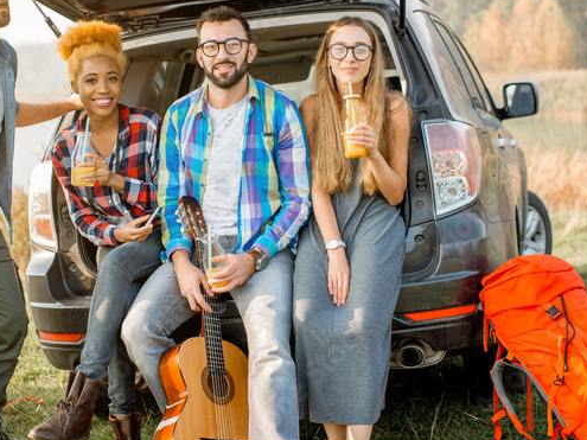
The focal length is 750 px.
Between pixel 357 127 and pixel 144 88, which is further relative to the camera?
pixel 144 88

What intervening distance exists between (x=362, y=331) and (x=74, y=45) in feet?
5.10

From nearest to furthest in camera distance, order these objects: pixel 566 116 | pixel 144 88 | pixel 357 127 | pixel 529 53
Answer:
pixel 357 127, pixel 144 88, pixel 566 116, pixel 529 53

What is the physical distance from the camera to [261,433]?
2.32 meters

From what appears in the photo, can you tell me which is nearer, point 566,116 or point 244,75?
point 244,75

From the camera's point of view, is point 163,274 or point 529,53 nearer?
point 163,274

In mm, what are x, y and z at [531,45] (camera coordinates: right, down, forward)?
(12658, -9396, 41367)

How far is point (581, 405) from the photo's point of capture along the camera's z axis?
2440mm

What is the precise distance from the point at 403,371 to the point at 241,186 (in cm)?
96

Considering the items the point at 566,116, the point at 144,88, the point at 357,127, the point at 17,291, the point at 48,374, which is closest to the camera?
the point at 357,127

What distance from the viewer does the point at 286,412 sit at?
2353mm

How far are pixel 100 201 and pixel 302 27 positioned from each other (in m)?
1.11

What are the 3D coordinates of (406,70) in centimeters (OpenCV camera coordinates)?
(41, -56, 282)

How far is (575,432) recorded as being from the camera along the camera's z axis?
8.03 ft

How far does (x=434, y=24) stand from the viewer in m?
3.58

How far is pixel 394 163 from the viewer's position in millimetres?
2622

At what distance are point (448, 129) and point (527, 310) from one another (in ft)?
2.13

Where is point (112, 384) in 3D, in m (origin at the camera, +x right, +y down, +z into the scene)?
(-0.65, 0.59, 2.66)

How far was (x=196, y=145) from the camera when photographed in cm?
273

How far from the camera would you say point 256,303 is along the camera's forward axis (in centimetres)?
250

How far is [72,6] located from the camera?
10.9ft

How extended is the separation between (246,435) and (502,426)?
3.45 ft

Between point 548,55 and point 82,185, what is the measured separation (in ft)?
136
